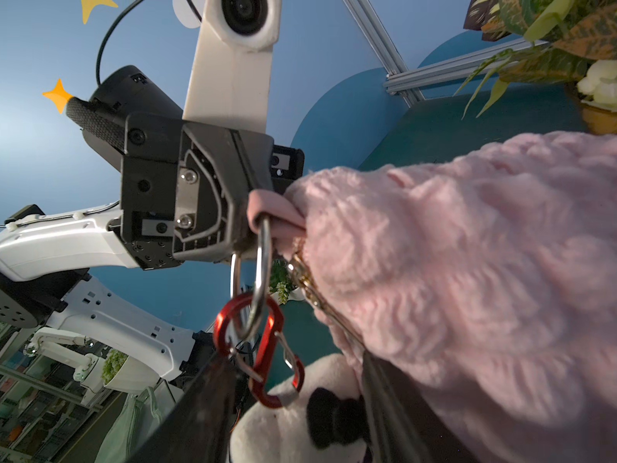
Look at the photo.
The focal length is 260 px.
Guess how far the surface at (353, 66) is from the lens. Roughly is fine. approx. 71 cm
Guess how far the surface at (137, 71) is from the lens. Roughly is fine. approx. 17 cm
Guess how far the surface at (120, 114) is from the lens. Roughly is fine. approx. 18 cm
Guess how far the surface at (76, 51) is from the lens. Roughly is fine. approx. 52 cm
